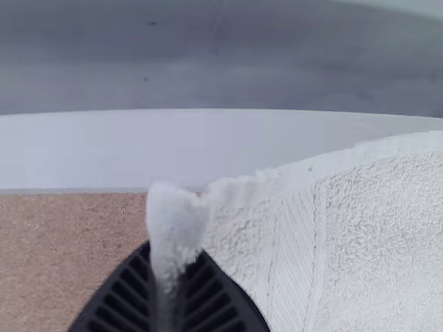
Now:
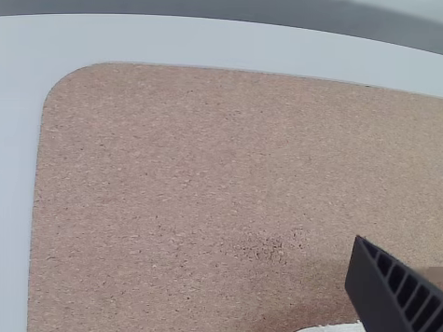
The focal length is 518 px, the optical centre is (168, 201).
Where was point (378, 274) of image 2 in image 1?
on the gripper
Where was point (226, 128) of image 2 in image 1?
hidden
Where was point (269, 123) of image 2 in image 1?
hidden
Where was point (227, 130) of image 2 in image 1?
hidden
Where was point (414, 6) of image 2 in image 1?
[408, 1]
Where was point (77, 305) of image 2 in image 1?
out of view
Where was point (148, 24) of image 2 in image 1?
[40, 130]
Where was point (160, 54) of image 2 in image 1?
[53, 176]
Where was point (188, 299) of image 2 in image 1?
out of view
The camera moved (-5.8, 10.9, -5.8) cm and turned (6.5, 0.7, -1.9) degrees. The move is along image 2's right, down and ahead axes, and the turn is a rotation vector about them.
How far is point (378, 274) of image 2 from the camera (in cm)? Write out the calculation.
Match in image 1: it moves with the camera, so can't triangulate
Depth ≈ 10.9 cm
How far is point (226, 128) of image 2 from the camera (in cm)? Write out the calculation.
Match in image 1: hidden, so can't triangulate
Depth ≈ 30.4 cm
